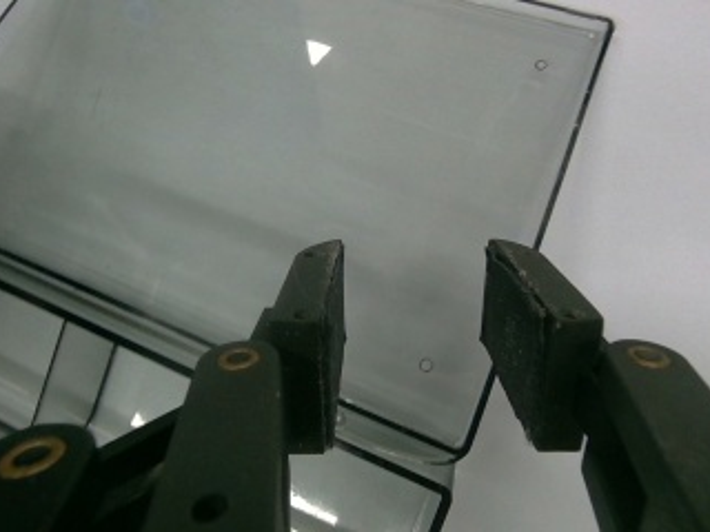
So how far away from us is point (234, 502) in this picture?
=> Approx. 4.6 centimetres
I want to know how far point (16, 307) is from the camera.
=> Approx. 18.5 centimetres
Estimate depth: point (416, 60).
=> Approx. 14.8 centimetres
Point (220, 74) is how far from the camera?
=> Approx. 16.7 centimetres
